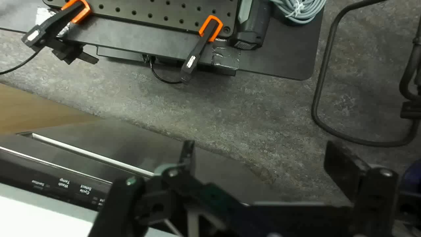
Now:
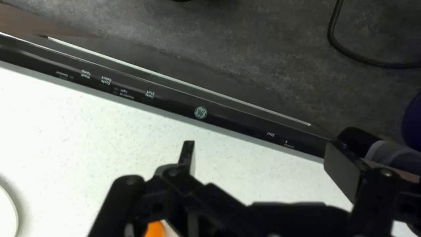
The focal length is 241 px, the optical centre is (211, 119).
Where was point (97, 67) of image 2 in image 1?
[77, 175]
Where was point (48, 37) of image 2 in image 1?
[32, 134]
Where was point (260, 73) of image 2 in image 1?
[250, 150]
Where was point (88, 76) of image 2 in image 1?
[66, 185]
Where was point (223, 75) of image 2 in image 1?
[212, 151]
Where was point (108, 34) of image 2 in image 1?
[99, 110]
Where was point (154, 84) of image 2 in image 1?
hidden
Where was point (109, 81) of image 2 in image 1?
[88, 190]
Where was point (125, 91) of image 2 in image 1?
hidden
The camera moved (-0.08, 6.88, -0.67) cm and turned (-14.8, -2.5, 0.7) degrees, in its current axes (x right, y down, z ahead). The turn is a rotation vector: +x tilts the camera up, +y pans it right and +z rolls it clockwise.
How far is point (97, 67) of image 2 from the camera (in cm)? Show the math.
Match in image 1: (77, 175)
Lens distortion: small
Corrected for the turn = (77, 175) rotated by (14.8, 2.5, -0.7) degrees = (94, 113)
Shift in y = 113 − 67 = 46 px
Pixels from centre = 113 − 119 = -6 px
Depth = (focal length × move down − pixels from centre × move ahead) / shift = (241 × 6.88 − (-6) × (-0.67)) / 46 = (1658.08 − 4.02) / 46 = 1654.06 / 46 = 36.0 cm
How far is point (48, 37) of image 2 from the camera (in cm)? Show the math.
Match in image 1: (32, 134)
Lens distortion: small
Corrected for the turn = (32, 134) rotated by (14.8, 2.5, -0.7) degrees = (45, 74)
Shift in y = 74 − 37 = 37 px
Pixels from centre = 74 − 119 = -45 px
Depth = (focal length × move down − pixels from centre × move ahead) / shift = (241 × 6.88 − (-45) × (-0.67)) / 37 = (1658.08 − 30.15) / 37 = 1627.93 / 37 = 44.0 cm
